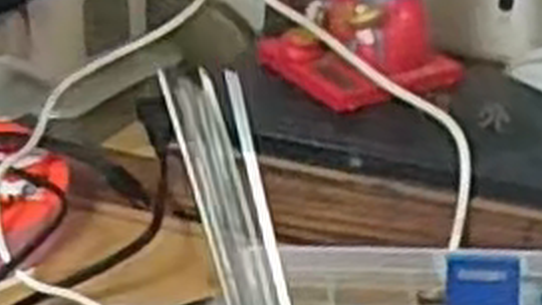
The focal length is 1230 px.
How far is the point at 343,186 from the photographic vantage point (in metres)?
0.543

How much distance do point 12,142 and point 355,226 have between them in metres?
0.171

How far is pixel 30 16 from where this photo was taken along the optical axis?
2.014ft

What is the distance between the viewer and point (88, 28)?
25.19 inches

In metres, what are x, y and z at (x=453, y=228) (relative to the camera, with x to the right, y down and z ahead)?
(0.077, 0.032, 0.527)

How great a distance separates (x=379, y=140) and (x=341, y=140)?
1.7cm

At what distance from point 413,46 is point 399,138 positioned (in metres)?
0.049

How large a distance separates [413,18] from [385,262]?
129 mm

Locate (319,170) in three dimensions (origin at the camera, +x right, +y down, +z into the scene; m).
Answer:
(0.022, 0.008, 0.546)

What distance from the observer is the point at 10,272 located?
0.514 meters

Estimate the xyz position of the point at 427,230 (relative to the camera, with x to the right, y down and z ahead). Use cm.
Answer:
(6.7, 3.3, 53.0)

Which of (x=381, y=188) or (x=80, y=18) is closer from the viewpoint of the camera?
(x=381, y=188)

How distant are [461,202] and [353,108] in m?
0.065

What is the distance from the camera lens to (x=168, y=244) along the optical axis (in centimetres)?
56.1

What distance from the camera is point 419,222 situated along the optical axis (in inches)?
20.89

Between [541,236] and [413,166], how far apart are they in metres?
0.063

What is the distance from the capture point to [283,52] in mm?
584

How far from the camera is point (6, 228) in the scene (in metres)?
0.529

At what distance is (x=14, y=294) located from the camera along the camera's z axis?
1.690 ft
